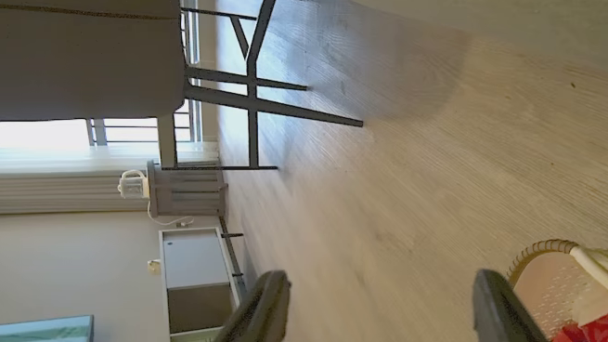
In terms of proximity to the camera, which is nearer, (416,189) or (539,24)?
(539,24)

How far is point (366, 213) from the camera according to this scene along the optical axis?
3.834ft

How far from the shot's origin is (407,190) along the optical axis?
938 mm

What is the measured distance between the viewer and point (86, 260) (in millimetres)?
3353

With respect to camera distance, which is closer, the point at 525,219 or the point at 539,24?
the point at 539,24

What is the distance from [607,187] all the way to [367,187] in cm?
70.5

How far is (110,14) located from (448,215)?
0.71 m

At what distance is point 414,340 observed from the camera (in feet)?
3.03

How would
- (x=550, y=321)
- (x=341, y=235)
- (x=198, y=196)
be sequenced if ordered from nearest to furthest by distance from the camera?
(x=550, y=321) < (x=341, y=235) < (x=198, y=196)

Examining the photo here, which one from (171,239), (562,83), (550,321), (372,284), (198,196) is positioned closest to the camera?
(550,321)

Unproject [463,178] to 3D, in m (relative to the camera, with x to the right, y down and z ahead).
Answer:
(0.268, 0.012, 0.746)

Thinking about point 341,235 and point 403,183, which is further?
point 341,235

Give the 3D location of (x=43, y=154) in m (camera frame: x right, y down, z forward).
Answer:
(-1.891, -0.107, 3.708)

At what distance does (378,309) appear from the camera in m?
1.11

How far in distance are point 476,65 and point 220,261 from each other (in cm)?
224.7

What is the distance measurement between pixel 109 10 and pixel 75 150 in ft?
10.27

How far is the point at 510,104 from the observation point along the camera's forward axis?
63.1 centimetres

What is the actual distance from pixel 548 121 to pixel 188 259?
2433 millimetres

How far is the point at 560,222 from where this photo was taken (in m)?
0.54

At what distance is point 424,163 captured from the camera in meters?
0.87

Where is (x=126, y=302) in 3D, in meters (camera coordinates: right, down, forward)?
(-1.078, 0.815, 2.970)

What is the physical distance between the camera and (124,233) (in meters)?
3.67

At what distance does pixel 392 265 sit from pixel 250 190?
1.95m
